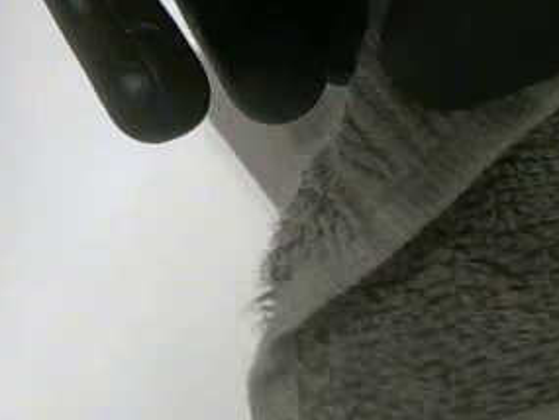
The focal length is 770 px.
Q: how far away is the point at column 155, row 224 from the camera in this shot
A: 31.2 cm
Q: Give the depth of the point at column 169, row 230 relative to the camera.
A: 30.4 cm
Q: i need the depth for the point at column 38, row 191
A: 39.8 cm
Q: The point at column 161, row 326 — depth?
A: 29.0 cm
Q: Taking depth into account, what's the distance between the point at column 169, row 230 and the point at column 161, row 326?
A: 3.7 cm
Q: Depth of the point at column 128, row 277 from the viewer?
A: 31.6 cm
